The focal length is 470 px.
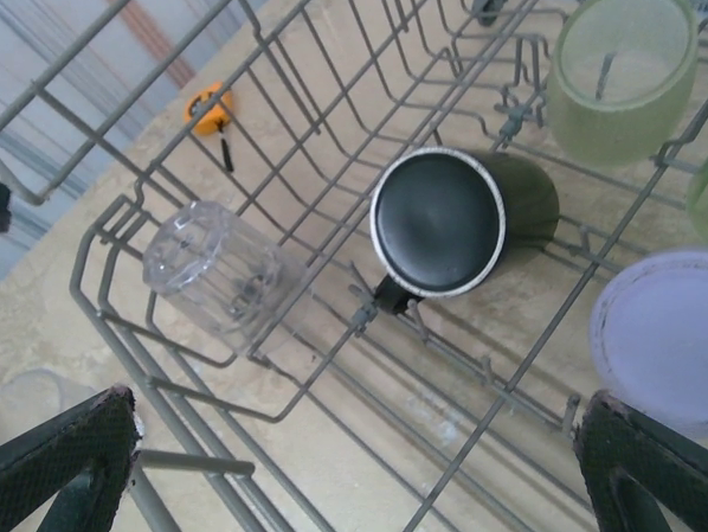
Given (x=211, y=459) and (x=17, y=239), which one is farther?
(x=17, y=239)

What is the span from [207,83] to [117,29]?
0.444ft

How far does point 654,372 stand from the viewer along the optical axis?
15.6 centimetres

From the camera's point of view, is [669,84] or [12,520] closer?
[12,520]

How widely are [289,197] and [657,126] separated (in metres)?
0.31

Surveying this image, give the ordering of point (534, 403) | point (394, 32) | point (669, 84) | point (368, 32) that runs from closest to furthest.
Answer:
point (669, 84), point (534, 403), point (394, 32), point (368, 32)

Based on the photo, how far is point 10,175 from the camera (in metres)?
0.19

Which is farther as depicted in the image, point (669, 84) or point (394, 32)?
point (394, 32)

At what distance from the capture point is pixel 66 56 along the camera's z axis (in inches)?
8.66

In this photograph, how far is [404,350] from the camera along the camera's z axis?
0.34 m

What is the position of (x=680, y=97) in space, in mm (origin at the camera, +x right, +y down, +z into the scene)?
(157, -81, 221)

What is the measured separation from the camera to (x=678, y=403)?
152mm

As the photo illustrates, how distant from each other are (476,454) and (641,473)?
0.24m

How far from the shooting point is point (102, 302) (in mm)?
280

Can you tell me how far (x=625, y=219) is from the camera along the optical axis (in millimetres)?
296

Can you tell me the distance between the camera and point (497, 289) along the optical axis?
34.2cm

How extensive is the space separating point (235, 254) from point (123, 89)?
1.615ft

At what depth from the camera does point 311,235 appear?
0.43 m

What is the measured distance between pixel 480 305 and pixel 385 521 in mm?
159

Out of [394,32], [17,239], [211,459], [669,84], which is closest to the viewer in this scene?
[211,459]

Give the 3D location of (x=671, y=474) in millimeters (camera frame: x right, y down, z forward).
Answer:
(45, 30, 67)

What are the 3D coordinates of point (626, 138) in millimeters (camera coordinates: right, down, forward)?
(146, -69, 248)

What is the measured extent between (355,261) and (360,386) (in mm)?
110
